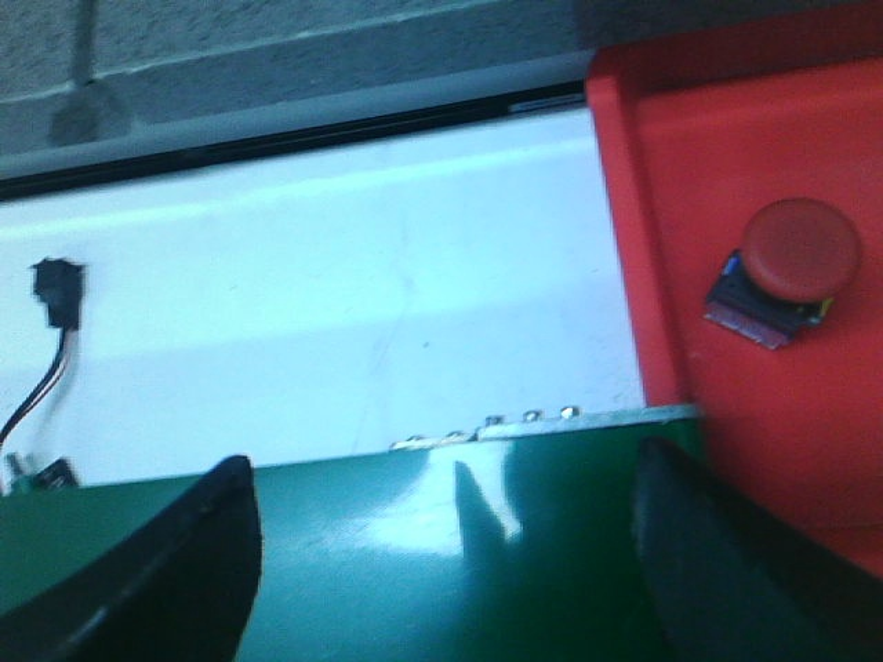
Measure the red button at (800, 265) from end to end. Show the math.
Physical size ≈ 3.7 cm
Opposite edges: (800, 199), (800, 302)
Size in the image = 302 − 199 = 103 px
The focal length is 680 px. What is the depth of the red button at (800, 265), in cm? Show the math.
Distance = focal length × physical size / size in the image = 680 × 3.7 / 103 = 24.4 cm
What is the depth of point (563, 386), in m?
0.311
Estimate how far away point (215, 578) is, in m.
0.095
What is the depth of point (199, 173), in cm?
38.1
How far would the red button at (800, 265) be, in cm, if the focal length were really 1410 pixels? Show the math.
Distance = focal length × physical size / size in the image = 1410 × 3.7 / 103 = 50.7 cm
